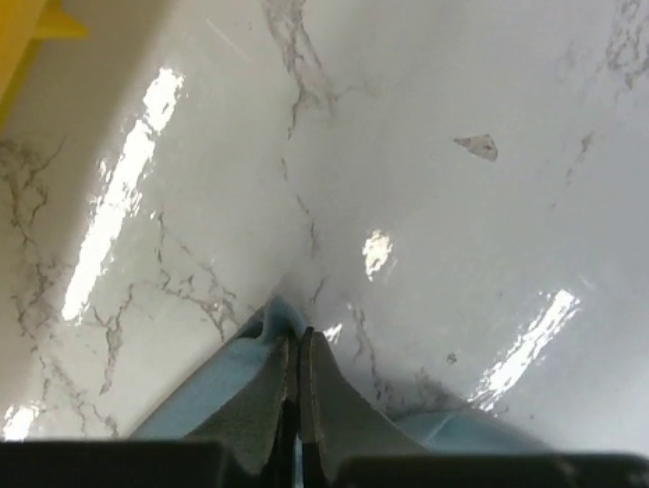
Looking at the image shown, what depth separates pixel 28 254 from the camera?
140 millimetres

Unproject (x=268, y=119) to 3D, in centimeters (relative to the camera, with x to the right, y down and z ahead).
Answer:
(-1.4, -3.0, 13.2)

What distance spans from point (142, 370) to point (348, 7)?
111 millimetres

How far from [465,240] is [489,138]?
0.03m

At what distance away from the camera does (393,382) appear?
0.532ft

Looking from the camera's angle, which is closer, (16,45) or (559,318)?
(16,45)

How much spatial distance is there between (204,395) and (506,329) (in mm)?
89

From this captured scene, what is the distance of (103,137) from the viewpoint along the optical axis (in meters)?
0.13

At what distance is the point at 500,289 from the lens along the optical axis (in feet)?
0.50

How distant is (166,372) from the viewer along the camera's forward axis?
0.15 metres

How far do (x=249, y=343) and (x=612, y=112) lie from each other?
110 mm

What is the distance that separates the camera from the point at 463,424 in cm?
16.8

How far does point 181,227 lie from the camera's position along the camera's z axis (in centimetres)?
14.0

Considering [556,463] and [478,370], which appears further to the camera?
[478,370]

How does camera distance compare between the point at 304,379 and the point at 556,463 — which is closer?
the point at 556,463

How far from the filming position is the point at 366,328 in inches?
6.10

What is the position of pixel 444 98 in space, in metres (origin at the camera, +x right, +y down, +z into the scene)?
(0.029, -0.035, 0.134)

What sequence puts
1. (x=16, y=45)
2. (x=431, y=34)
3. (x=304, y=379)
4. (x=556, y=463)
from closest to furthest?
(x=556, y=463) → (x=16, y=45) → (x=304, y=379) → (x=431, y=34)

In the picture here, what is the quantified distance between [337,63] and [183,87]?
0.04 metres

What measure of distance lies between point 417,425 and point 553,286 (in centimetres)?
5.8

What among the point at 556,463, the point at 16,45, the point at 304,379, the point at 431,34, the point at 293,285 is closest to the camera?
the point at 556,463

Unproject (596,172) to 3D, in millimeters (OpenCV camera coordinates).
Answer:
(70, -18, 143)

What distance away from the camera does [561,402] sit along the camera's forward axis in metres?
0.17
